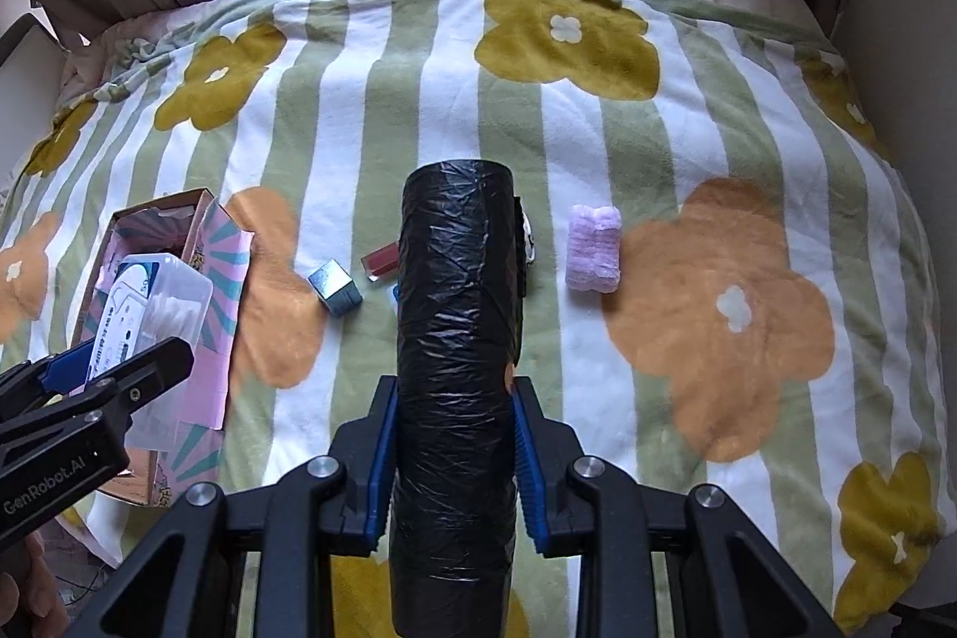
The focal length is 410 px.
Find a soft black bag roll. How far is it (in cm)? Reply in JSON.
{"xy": [458, 398], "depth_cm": 10.1}
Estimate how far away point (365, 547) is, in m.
0.062
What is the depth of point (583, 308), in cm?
37.3
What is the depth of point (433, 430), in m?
0.099
